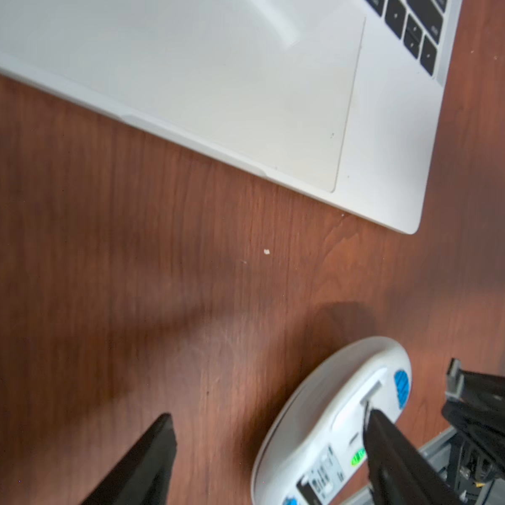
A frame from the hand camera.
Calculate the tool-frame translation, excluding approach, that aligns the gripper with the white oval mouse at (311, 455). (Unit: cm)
Move the gripper 1.7cm to the right and 4.4cm down.
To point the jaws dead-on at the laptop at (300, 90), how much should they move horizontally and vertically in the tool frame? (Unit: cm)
Adjust 1.2cm to the right and 9.4cm up.
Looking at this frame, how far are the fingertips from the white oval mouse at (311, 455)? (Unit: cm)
Around 4.9cm to the white oval mouse at (311, 455).
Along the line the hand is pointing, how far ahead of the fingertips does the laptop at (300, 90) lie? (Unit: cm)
The laptop at (300, 90): 8.0cm.
